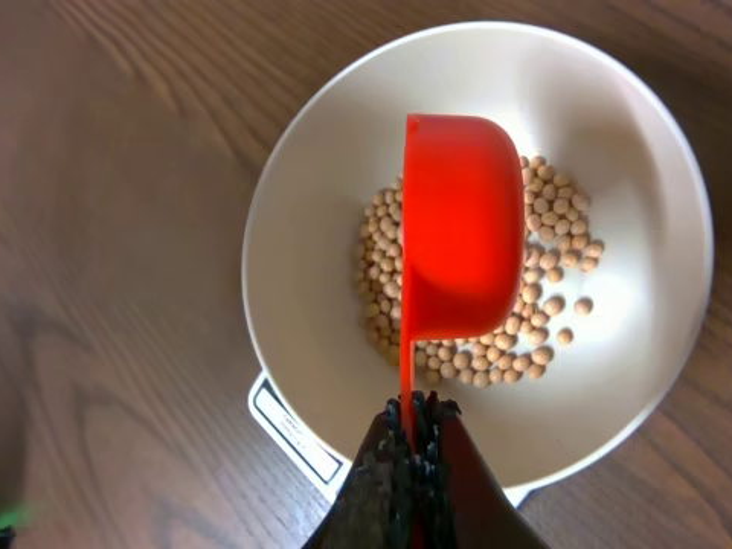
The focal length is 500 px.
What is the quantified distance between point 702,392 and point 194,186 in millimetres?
334

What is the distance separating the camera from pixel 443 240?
9.3cm

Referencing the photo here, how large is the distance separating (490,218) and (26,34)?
549 mm

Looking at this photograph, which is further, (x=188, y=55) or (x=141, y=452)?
(x=188, y=55)

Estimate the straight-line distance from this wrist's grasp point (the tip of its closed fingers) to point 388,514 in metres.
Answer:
0.031

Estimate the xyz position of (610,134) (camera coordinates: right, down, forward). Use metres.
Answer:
(0.090, -0.051, 0.174)

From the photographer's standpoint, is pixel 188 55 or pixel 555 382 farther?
pixel 188 55

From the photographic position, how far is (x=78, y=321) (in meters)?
0.396

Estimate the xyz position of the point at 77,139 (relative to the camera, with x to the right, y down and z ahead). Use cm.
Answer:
(-23.8, -11.2, 42.4)

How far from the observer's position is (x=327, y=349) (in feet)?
0.714

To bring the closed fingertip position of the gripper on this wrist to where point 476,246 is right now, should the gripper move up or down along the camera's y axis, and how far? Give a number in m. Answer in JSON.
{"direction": "up", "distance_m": 0.040}

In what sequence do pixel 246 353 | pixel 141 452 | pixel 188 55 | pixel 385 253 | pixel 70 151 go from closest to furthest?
pixel 385 253
pixel 246 353
pixel 141 452
pixel 188 55
pixel 70 151

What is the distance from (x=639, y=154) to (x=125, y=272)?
35.1cm

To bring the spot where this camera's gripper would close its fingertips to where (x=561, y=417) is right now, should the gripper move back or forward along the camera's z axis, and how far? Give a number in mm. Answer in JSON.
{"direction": "forward", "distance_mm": 82}

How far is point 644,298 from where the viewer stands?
176 mm

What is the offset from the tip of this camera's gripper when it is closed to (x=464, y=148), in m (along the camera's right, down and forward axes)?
(0.013, -0.060, 0.005)

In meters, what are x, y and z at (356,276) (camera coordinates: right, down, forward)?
(-0.004, 0.001, 0.244)

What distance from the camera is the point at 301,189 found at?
8.52 inches

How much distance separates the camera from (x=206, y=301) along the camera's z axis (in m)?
0.344

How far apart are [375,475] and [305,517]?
9.81 inches

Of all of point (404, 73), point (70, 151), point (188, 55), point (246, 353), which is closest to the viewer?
point (404, 73)

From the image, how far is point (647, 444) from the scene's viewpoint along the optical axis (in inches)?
8.76

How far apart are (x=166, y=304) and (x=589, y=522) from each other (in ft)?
0.970

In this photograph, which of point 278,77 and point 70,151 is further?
point 70,151

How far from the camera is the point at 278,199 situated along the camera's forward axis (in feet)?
0.691

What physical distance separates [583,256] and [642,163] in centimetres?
5.3

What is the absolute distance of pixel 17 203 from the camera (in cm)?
44.7
